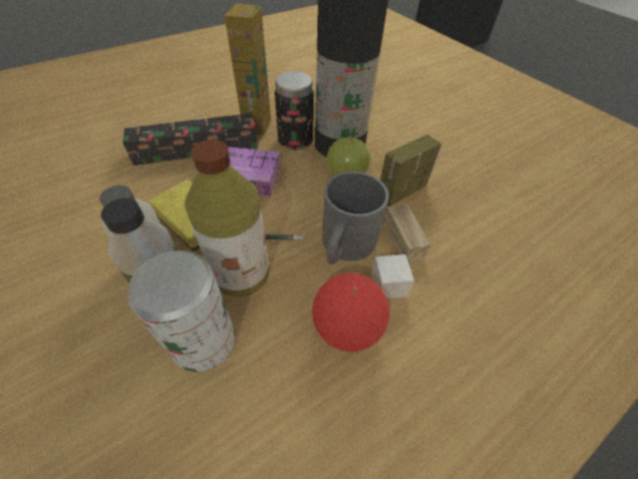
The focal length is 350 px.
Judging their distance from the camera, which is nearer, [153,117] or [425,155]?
[425,155]

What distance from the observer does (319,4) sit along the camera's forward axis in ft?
1.39

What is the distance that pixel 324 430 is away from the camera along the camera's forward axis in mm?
321

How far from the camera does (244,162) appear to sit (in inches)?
20.29

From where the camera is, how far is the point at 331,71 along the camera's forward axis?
463 millimetres

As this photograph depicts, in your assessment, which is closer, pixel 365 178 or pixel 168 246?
pixel 168 246

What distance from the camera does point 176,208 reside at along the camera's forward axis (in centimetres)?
45.6

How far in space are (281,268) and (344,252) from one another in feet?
0.27

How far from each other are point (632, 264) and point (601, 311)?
10.3cm

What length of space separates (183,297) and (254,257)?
0.11 meters

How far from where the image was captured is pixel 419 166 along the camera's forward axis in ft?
1.57

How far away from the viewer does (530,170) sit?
568mm

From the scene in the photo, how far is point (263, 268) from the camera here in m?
0.40

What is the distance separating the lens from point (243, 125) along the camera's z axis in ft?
1.79

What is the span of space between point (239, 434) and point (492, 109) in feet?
2.31

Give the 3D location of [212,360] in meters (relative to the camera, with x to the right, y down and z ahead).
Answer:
(-0.103, 0.118, 0.338)

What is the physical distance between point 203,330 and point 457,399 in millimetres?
251

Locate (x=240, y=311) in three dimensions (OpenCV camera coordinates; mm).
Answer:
(-89, 82, 394)

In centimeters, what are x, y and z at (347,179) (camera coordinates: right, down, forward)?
(3.5, -7.4, 42.8)

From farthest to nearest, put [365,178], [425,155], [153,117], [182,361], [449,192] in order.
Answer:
[153,117]
[449,192]
[425,155]
[365,178]
[182,361]

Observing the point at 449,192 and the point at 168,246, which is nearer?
the point at 168,246

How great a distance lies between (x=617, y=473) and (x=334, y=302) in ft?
4.09

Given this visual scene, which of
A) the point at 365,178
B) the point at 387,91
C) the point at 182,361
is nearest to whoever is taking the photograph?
the point at 182,361
